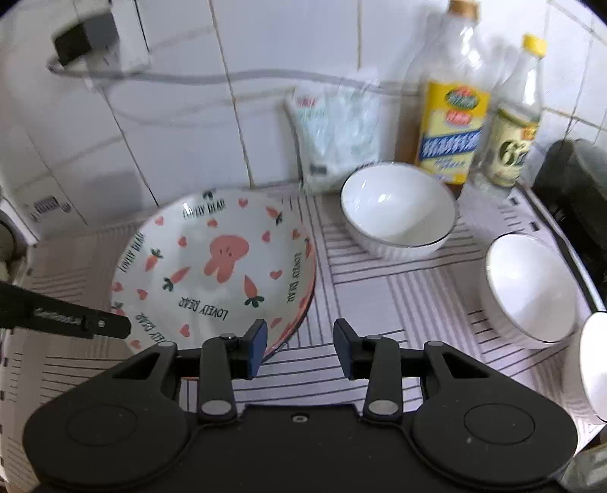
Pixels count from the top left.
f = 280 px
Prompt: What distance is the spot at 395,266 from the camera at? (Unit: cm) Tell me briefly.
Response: 28.8 cm from the camera.

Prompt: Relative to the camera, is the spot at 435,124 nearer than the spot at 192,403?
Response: no

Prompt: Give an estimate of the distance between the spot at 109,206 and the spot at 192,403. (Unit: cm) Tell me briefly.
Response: Approximately 33.4 cm.

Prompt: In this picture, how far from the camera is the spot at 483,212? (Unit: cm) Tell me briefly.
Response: It's about 32.6 cm away.

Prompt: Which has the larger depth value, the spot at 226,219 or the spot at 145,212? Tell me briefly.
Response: The spot at 145,212.

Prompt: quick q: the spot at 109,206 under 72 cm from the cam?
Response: yes

